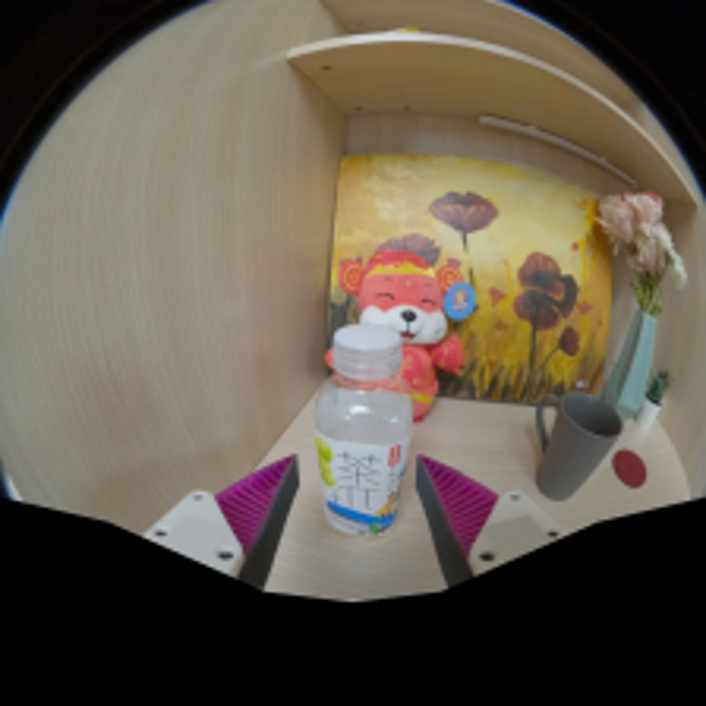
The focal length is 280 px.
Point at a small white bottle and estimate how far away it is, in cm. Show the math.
Location: (364, 411)
Edge pixels: (316, 431), (411, 431)
Span in pixels = 411 - 316 = 95 px
True span ≈ 5.9 cm
Depth = focal length · true span / span in pixels = 280 · 5.9 / 95 = 17.4 cm
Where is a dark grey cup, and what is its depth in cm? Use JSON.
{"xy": [572, 458], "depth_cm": 18.5}
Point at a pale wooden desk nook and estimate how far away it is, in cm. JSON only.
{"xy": [496, 445], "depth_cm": 31.6}
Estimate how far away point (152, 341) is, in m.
0.15
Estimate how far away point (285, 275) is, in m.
0.31
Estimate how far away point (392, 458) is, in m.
0.16
